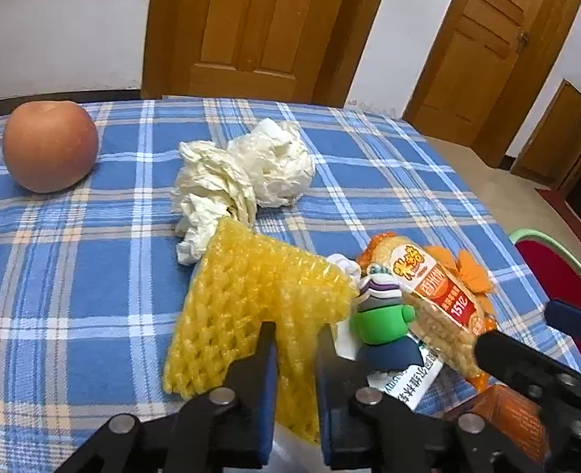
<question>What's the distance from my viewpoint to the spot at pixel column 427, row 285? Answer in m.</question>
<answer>It's about 0.16 meters away.</answer>
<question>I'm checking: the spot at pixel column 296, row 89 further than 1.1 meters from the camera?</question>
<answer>yep</answer>
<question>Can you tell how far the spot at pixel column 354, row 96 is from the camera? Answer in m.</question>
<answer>Its depth is about 1.54 meters.</answer>
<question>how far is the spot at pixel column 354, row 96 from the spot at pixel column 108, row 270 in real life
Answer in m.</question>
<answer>Estimated: 1.61 meters.</answer>
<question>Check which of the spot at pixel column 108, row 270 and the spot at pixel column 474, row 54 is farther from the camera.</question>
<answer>The spot at pixel column 474, row 54, by depth.</answer>
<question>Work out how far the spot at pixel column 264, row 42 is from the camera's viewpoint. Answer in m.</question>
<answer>The camera is 1.46 meters from the spot at pixel column 264, row 42.</answer>
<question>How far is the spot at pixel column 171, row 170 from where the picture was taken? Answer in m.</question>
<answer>It's about 0.24 meters away.</answer>
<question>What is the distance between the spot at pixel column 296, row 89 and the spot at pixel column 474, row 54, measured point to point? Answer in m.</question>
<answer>Close to 1.17 meters.</answer>
